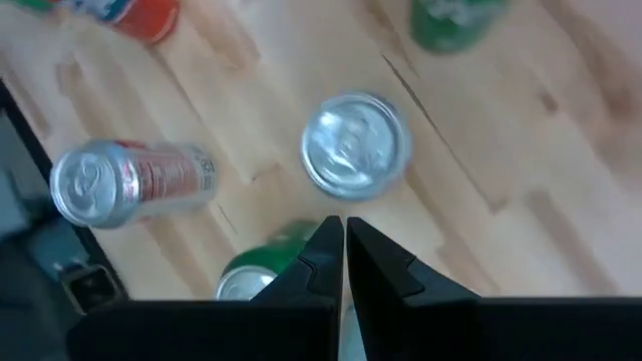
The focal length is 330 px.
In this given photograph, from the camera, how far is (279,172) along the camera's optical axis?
12.30 inches

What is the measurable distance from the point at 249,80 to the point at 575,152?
0.939ft

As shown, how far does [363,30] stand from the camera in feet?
0.940

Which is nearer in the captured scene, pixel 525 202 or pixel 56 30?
pixel 525 202

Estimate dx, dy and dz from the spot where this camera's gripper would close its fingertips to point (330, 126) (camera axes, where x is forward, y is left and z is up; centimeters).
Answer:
(6.8, 0.4, 4.6)

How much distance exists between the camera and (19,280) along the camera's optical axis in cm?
39.1

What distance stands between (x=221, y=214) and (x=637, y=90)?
1.193 ft

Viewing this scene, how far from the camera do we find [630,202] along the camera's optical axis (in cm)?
24.8

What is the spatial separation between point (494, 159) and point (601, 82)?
9.5cm

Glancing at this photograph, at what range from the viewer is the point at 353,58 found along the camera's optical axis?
0.952 feet

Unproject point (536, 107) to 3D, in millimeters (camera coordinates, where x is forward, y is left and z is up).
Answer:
(259, -175, 56)

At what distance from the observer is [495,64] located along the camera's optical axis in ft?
0.866

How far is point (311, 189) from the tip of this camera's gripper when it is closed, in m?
0.198

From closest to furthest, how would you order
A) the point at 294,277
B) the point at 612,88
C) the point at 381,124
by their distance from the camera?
the point at 294,277
the point at 381,124
the point at 612,88

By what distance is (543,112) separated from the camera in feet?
0.848

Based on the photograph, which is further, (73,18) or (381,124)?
(73,18)

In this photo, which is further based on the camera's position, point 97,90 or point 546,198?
point 97,90

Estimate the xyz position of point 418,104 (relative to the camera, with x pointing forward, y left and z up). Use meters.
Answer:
(0.280, -0.086, 0.063)

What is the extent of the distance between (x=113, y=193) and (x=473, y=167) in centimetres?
27.3

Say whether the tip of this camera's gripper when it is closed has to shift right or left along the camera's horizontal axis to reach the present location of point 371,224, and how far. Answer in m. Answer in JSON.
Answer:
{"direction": "right", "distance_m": 0.037}

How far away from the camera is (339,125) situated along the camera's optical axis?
17.6 cm

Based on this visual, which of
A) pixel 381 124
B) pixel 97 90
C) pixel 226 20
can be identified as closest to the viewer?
pixel 381 124

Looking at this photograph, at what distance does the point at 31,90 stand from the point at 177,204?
0.887ft

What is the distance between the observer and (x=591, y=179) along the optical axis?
0.254m

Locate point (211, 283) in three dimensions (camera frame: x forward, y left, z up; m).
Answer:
(0.336, 0.111, -0.109)

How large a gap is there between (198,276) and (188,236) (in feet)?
0.142

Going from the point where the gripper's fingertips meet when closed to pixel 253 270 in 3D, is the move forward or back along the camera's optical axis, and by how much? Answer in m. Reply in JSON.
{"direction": "forward", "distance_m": 0.084}
